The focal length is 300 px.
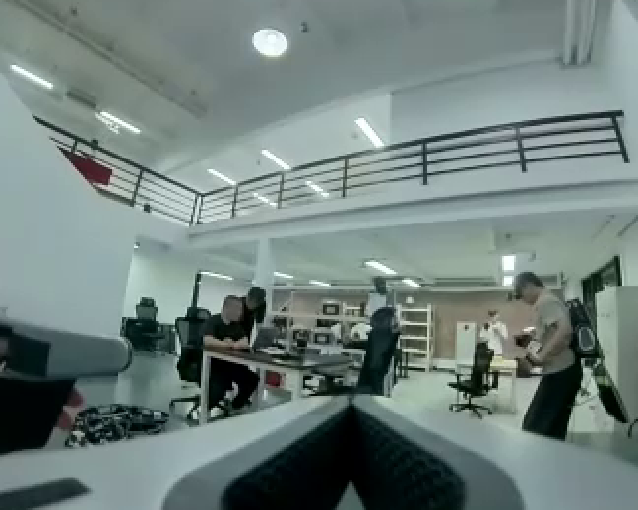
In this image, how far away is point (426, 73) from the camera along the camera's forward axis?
4062 millimetres

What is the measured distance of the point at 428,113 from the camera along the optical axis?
4.195m

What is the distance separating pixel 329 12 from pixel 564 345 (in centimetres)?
569.9

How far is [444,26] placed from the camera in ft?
12.829

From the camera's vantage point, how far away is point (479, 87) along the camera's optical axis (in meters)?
3.781

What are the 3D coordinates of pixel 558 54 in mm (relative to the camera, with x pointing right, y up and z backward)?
(3501, 3038, -3066)

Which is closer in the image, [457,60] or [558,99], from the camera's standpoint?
[558,99]

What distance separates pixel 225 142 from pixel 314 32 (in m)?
3.329

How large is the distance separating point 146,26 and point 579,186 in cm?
771.8

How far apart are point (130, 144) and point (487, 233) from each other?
32.768ft

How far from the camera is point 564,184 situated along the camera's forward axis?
2.603 metres

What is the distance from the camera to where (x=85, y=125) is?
23.850 ft

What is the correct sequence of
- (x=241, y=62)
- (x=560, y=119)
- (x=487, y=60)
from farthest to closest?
(x=241, y=62)
(x=487, y=60)
(x=560, y=119)

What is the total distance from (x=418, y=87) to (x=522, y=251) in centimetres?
325.8

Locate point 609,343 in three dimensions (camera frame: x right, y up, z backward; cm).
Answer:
(357.0, -113.7, -260.8)

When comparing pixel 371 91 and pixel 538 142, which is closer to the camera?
pixel 538 142

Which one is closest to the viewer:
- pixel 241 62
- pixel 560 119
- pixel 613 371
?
pixel 613 371

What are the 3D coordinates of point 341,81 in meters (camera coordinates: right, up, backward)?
(0.368, 3.187, -4.967)

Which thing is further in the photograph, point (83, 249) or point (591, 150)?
point (83, 249)

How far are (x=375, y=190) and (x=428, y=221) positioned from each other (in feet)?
3.791

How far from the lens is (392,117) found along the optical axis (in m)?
4.608

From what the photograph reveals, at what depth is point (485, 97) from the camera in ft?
12.098

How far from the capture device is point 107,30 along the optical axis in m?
4.656
